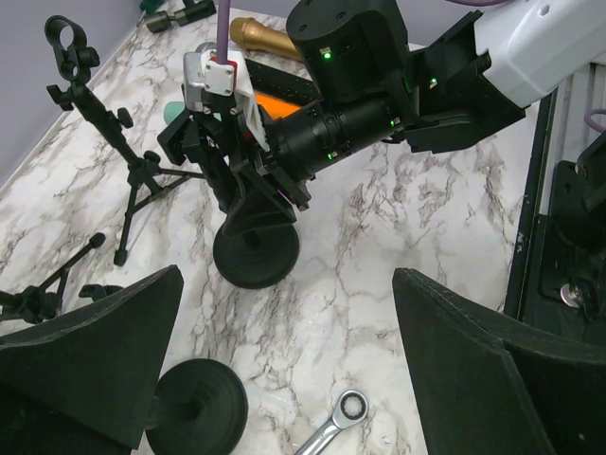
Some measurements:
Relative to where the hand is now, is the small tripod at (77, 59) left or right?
left
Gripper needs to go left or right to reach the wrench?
right
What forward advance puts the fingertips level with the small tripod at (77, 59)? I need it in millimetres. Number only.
264
